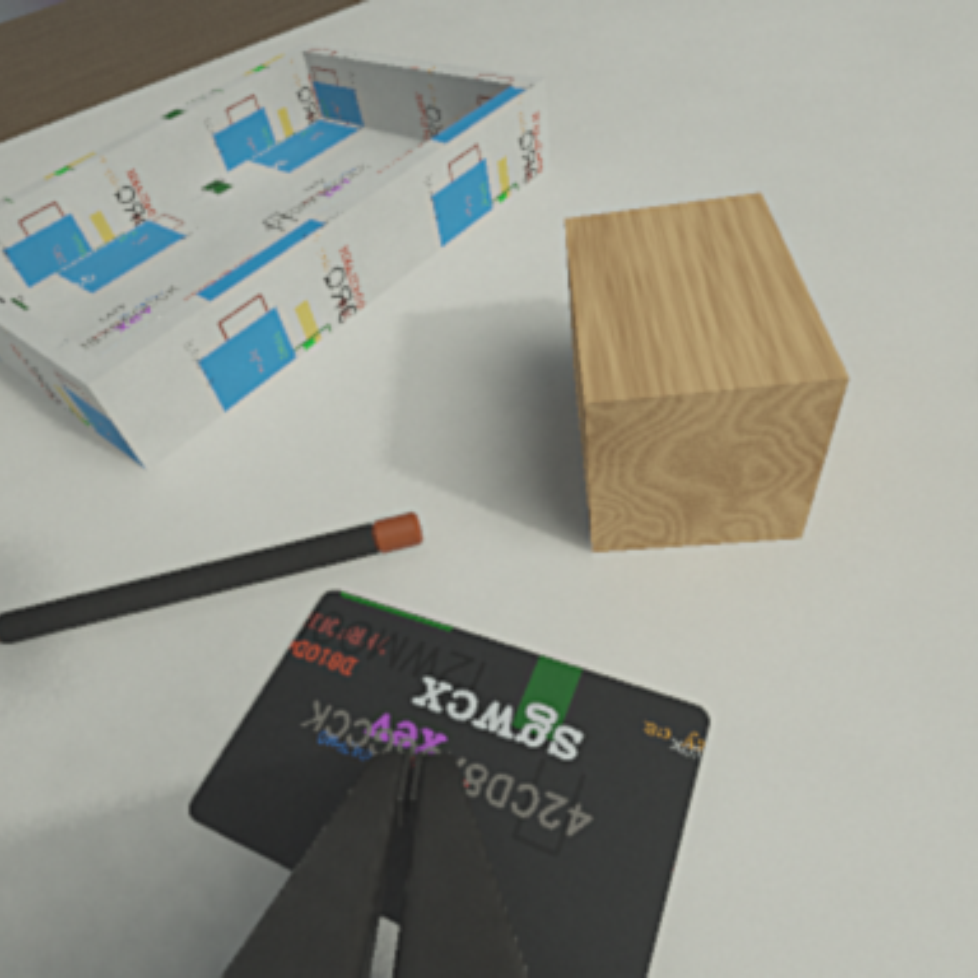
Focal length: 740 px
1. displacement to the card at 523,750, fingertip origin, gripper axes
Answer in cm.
right 2.0 cm; up 0.2 cm; forward 0.1 cm
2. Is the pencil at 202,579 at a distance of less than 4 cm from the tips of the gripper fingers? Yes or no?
no
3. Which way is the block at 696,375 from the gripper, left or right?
right
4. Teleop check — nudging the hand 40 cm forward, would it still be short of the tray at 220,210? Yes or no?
no
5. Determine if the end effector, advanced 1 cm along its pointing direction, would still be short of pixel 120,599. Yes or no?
yes
